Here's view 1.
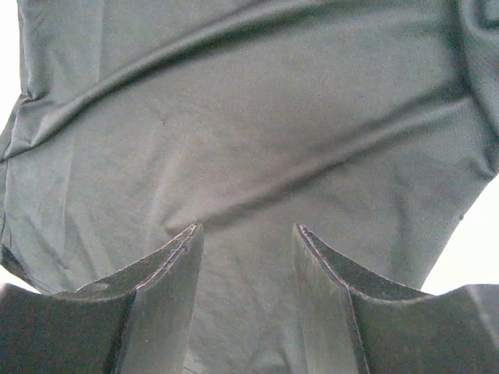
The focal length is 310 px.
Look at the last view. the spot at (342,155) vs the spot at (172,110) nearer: The spot at (342,155).
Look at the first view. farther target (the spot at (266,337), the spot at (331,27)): The spot at (266,337).
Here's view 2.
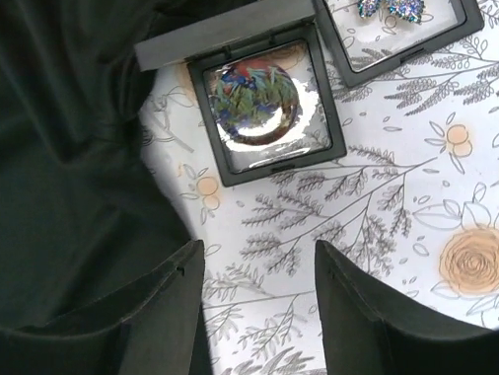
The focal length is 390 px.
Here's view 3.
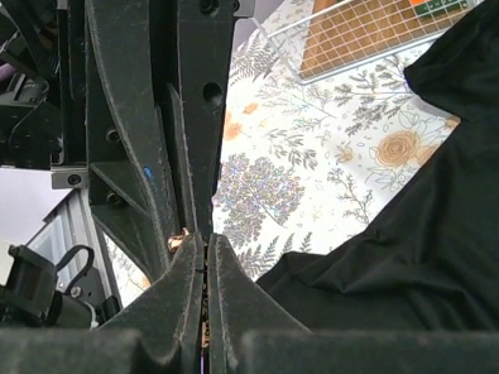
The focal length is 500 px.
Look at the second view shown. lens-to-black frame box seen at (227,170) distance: 21 centimetres.
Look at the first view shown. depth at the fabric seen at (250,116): 24 centimetres.
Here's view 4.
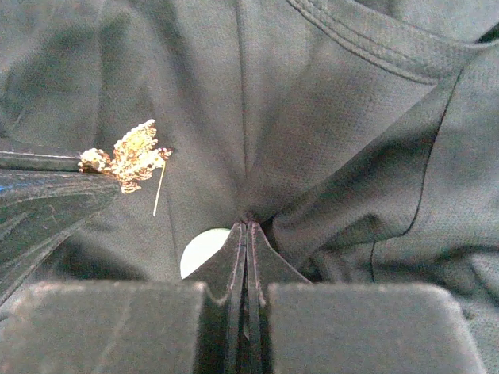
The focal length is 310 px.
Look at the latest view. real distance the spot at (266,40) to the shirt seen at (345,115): 5 centimetres.
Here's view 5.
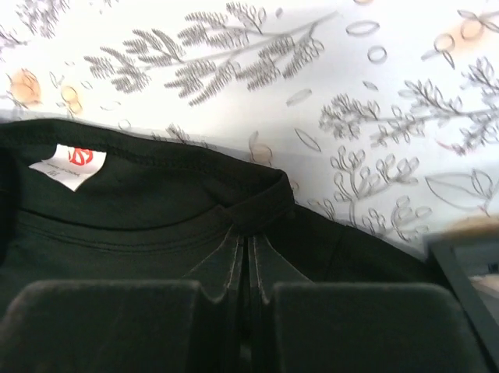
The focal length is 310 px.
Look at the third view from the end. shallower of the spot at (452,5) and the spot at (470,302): The spot at (470,302).
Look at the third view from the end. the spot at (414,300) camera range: 35 centimetres.
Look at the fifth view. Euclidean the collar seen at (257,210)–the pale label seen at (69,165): 10 centimetres.
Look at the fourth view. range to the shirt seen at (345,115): 12 centimetres.
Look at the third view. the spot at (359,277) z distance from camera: 39 centimetres.
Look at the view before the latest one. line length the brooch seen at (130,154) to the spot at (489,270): 15 centimetres.
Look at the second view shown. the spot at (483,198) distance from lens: 20 centimetres.
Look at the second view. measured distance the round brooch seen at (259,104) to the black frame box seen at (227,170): 4 centimetres.
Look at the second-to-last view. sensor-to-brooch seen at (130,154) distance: 12 centimetres.
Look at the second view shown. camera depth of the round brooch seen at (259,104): 20 centimetres.
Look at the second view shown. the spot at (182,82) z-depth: 22 centimetres.
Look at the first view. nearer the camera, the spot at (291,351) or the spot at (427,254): The spot at (427,254).
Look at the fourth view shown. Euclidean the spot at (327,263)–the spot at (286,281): 7 centimetres.
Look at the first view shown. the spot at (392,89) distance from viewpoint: 20 centimetres.
